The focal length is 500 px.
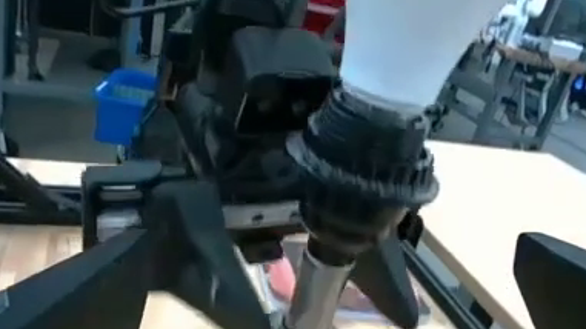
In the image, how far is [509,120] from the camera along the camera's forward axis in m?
3.752

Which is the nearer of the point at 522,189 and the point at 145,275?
the point at 145,275

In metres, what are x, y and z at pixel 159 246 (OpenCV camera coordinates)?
(-0.056, 0.034, 0.206)

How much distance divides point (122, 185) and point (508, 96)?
3.909 metres

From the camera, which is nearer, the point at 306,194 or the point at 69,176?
the point at 306,194

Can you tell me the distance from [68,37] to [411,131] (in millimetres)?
3466

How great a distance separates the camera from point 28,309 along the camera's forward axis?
0.066m

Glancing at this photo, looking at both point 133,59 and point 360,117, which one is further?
point 133,59

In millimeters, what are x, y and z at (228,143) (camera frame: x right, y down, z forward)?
(-30, -10, 228)

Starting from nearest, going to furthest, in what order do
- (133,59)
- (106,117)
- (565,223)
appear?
1. (565,223)
2. (106,117)
3. (133,59)

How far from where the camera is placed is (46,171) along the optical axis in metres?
0.745

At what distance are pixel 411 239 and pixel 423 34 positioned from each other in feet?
2.339

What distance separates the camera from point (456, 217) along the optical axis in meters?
0.899

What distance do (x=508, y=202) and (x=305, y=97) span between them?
93.4 cm

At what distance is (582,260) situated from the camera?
88 millimetres

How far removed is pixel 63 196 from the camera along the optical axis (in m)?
0.660

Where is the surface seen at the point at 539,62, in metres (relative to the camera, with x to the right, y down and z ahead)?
(1.588, -0.661, 3.221)

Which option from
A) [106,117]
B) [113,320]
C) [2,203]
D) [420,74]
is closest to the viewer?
[113,320]

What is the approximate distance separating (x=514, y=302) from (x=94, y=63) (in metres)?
2.737

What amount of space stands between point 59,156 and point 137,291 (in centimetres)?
260.4

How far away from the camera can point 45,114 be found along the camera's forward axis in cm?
283.7

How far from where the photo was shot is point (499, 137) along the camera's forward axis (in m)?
3.548

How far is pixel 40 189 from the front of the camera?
0.615 m
